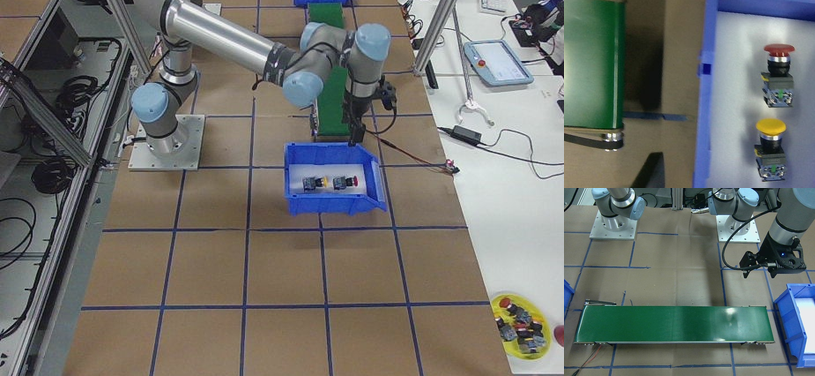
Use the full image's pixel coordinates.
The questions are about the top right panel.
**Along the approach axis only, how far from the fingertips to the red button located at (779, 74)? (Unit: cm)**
17.3 centimeters

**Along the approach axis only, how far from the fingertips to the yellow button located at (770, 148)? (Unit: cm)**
17.5 centimeters

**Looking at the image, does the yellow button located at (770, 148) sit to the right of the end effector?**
Yes

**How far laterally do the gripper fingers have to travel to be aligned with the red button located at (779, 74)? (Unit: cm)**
5.9 centimeters to the right

